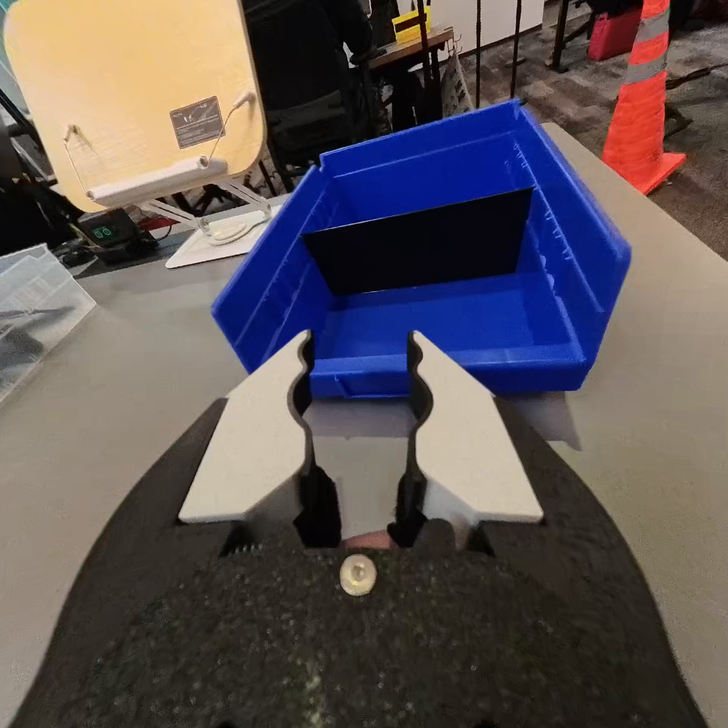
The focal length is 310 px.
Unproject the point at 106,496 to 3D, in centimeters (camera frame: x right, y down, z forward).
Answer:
(-20.6, 10.6, 24.4)

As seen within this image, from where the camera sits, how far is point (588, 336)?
5.90 inches

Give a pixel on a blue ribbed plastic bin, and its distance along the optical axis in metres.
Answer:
[453,327], 0.262 metres

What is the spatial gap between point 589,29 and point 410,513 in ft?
17.490

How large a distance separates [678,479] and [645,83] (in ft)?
5.734

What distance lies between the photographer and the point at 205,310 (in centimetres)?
40.3

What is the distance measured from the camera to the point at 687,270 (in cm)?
23.7

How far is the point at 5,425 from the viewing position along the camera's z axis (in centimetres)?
34.9

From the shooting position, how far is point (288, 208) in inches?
10.92

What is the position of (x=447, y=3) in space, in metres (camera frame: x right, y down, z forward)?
(1.129, -4.841, 4.107)

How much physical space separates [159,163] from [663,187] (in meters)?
1.978

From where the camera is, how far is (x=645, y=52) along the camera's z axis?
1.100 meters

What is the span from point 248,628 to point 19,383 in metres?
0.568

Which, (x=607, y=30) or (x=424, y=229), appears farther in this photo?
(x=607, y=30)

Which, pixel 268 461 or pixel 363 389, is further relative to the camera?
pixel 363 389

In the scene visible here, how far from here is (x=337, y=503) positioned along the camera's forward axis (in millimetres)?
192

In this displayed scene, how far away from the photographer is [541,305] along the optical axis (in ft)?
0.701

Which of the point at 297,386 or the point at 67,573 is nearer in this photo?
the point at 297,386
